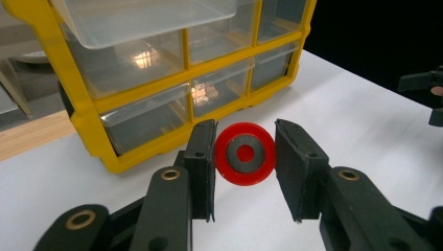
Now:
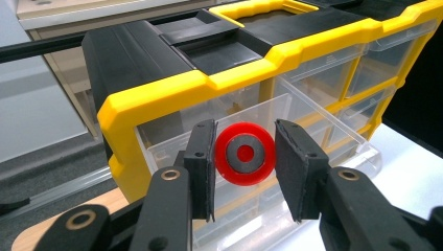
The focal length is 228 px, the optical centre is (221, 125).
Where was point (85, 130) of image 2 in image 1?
[14, 106]
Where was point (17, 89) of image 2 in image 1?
out of view
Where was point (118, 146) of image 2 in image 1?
moved
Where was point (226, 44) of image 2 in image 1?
out of view
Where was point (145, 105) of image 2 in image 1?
out of view
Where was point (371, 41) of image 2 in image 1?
out of view
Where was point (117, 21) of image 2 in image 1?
out of view
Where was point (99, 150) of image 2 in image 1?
hidden
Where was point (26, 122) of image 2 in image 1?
out of view
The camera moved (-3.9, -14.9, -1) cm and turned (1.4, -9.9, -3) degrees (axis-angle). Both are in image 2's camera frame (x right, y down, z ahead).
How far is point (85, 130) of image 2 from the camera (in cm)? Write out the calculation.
Match in image 1: (14, 106)
Lens distortion: small
Corrected for the turn = (14, 106) rotated by (-1.4, 9.9, 3) degrees = (78, 105)
Shift in y = 105 - 130 = -25 px
Pixels from centre = 105 - 125 = -20 px
Depth = (focal length * move down - pixels from centre * move ahead) / shift = (228 * (-14.9) - (-20) * (-1)) / (-25) = (-3397.2 - 20) / (-25) = -3417.2 / (-25) = 136.7 cm
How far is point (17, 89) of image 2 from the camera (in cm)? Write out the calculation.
Match in image 1: out of view, so can't triangulate
Depth ~ 108.4 cm
